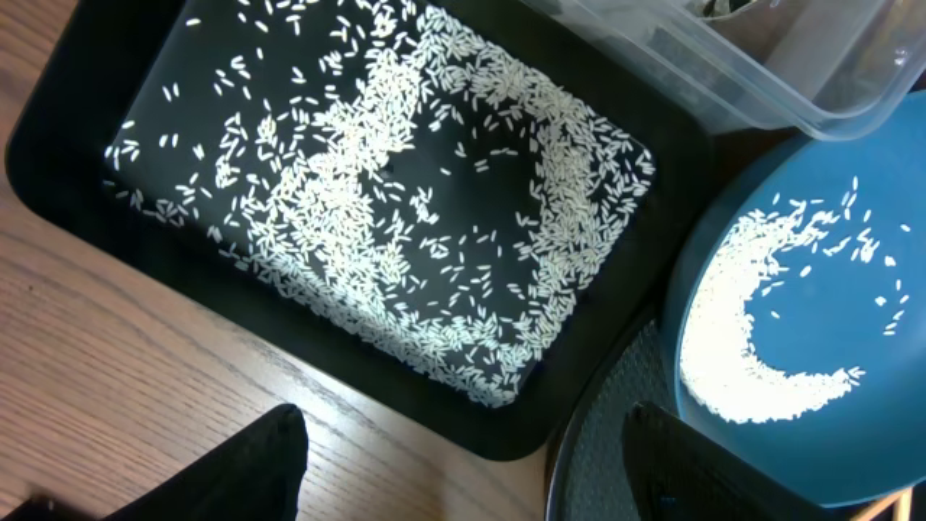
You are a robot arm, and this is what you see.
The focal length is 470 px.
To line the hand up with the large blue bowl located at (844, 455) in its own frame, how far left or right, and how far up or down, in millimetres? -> right 218 millimetres; down 147 millimetres
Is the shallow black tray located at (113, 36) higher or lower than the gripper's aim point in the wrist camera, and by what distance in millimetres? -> up 71 millimetres
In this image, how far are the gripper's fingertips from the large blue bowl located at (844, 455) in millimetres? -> approx. 290 millimetres
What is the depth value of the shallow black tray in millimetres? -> approx. 210 millimetres
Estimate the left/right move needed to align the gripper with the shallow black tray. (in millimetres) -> left 160 millimetres
